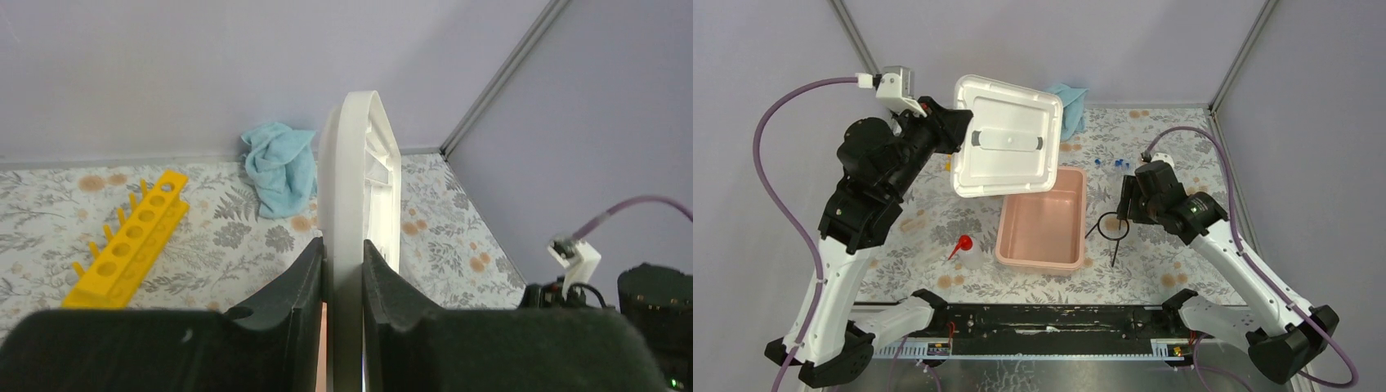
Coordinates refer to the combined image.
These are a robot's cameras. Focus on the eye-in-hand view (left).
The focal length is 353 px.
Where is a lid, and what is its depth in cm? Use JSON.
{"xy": [361, 163], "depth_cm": 11.8}
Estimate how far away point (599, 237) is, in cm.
76.1
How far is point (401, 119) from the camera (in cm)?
92.0
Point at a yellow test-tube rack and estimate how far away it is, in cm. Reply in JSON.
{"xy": [127, 240], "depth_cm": 49.9}
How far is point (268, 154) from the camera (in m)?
0.729
